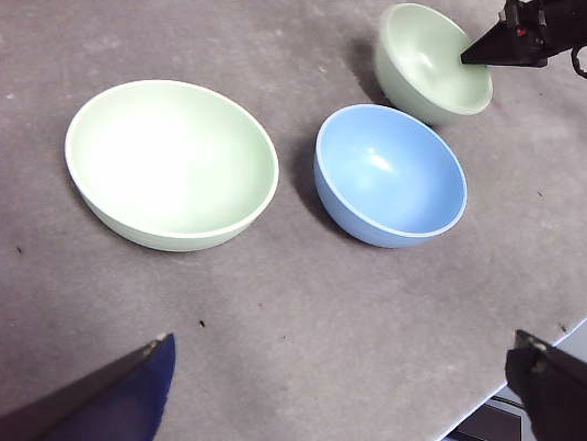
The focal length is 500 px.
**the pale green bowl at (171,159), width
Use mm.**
138 millimetres

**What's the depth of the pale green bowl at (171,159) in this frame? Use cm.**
39.7 centimetres

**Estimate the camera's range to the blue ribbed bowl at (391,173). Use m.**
0.478 metres

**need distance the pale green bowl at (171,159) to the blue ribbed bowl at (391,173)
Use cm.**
20.0 centimetres

